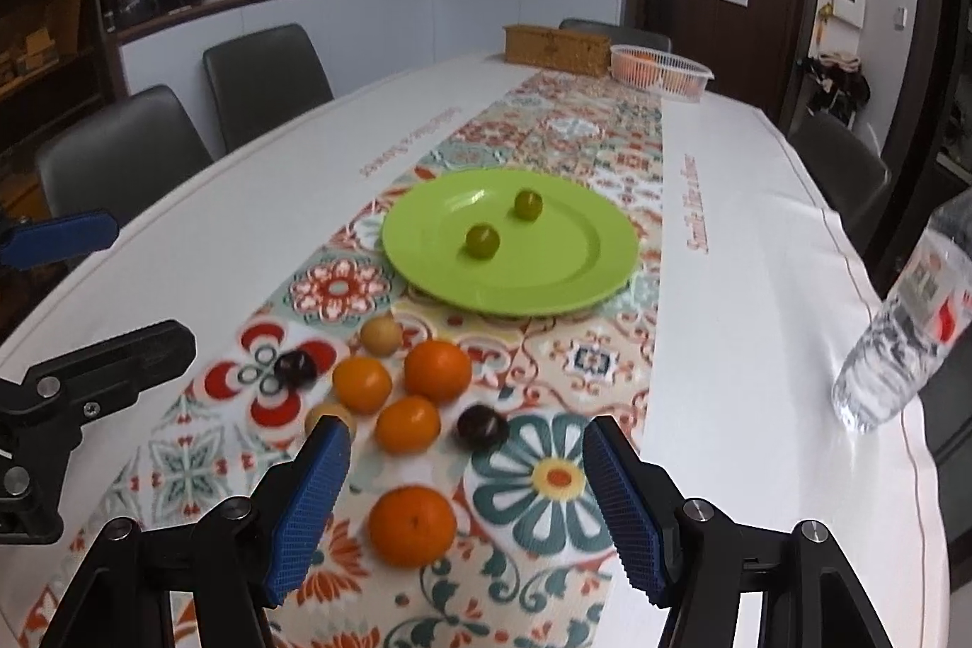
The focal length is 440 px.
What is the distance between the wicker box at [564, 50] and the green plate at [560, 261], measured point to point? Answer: ~807 mm
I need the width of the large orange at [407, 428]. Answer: ~36 mm
